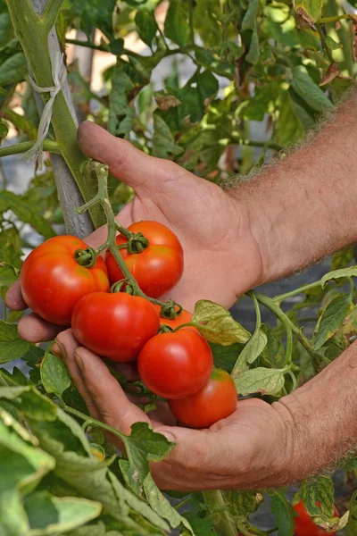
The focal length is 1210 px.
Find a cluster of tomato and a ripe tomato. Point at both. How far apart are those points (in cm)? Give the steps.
Cluster of tomato: pixel (131, 318), depth ~ 90.3 cm
Ripe tomato: pixel (60, 279), depth ~ 93.0 cm
Offset across the image ~ 6.3 cm
Depth offset = 93.0 - 90.3 = 2.7 cm
Straight-line distance = sqrt(offset across the image**2 + depth offset**2) = sqrt(6.3**2 + 2.7**2) = 6.9 cm
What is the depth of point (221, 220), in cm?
109.8
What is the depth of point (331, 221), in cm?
122.9
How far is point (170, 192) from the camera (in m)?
1.06
